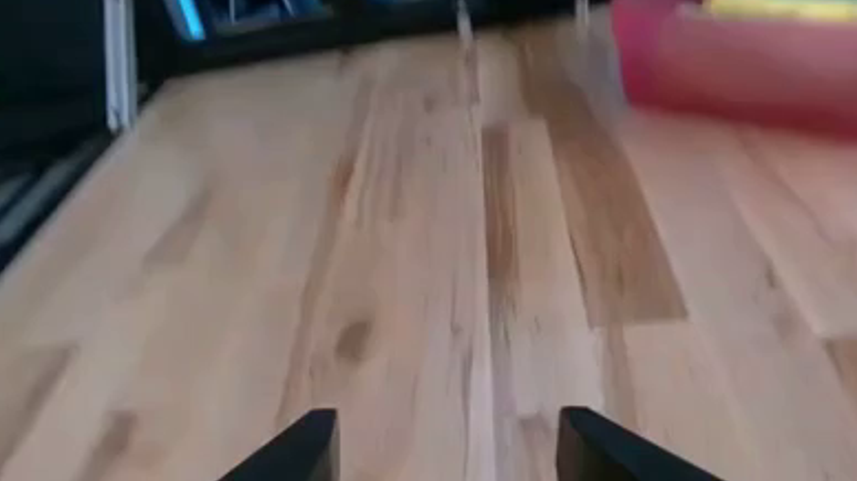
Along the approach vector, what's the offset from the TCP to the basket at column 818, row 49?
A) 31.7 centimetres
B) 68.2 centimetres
A
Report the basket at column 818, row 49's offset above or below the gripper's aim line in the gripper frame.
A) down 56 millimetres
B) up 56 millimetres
B
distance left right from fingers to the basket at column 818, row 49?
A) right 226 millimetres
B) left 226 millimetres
A
